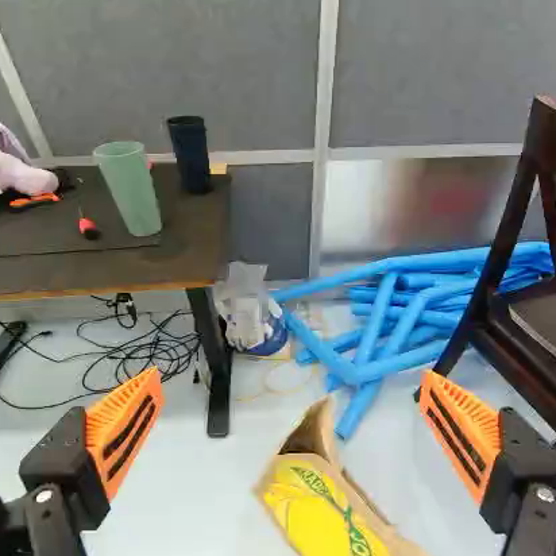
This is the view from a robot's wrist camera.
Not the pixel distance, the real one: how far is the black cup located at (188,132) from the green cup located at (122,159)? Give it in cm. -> 22.0 cm
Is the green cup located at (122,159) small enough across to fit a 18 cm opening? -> Yes
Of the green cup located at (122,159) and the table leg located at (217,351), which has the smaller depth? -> The green cup
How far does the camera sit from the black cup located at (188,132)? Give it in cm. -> 71.1 cm
